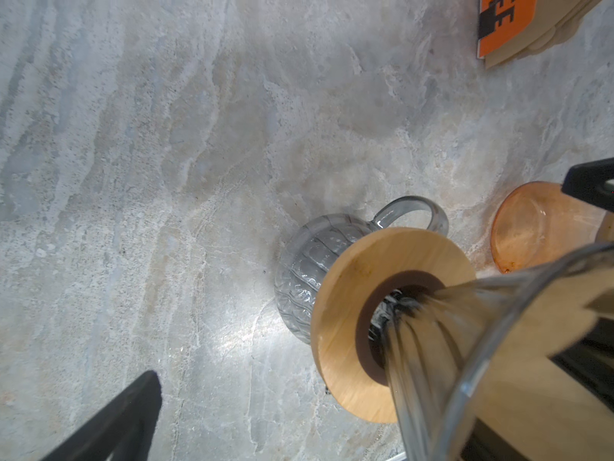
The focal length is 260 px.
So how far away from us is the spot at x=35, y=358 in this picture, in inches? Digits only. 6.8
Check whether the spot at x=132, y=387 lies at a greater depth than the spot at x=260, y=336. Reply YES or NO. NO
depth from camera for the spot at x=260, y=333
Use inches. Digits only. 8.9
